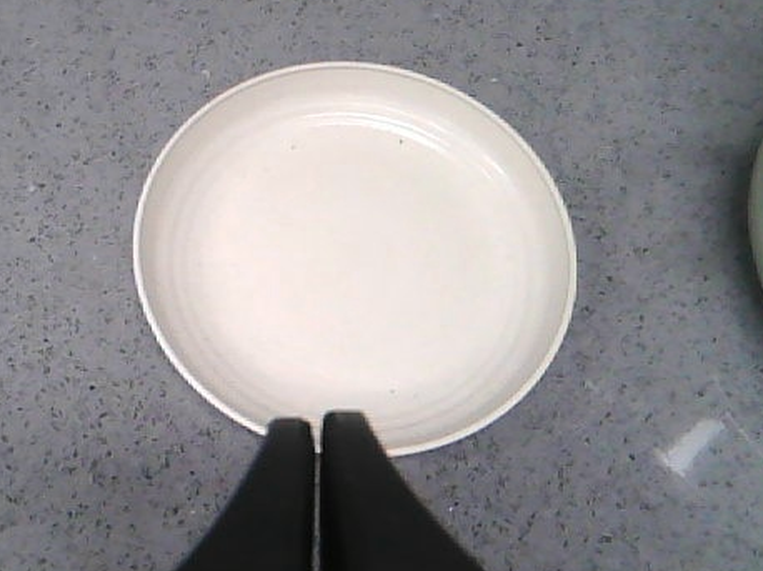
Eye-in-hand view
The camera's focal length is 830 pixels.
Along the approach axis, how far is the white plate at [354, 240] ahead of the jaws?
26.1 centimetres.
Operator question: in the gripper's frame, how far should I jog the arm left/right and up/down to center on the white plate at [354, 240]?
Right: 2.3 centimetres / down: 6.0 centimetres.
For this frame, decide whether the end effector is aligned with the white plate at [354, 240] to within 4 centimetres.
No.
